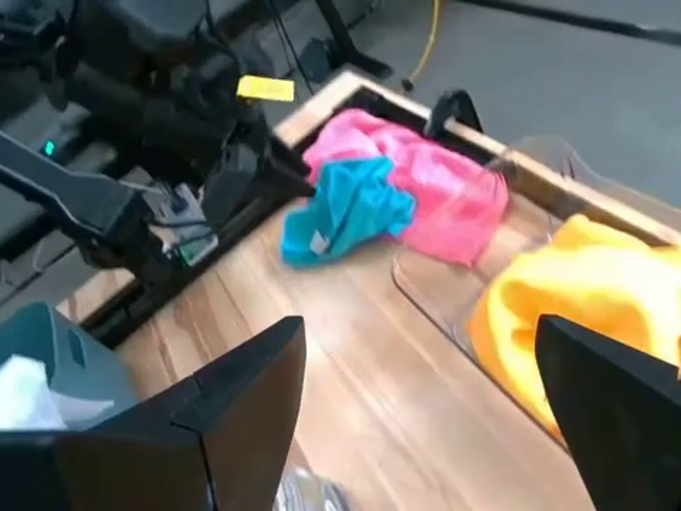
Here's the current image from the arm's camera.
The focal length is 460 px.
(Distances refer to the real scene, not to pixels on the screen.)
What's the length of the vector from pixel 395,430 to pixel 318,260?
roughly 220 mm
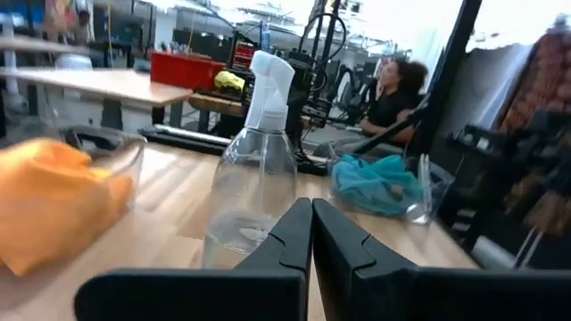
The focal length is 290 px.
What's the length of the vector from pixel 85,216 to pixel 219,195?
roughly 182 mm
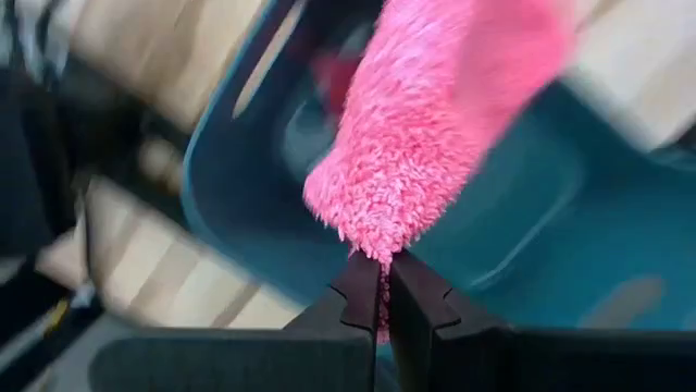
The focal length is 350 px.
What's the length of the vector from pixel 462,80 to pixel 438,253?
roughly 230 mm
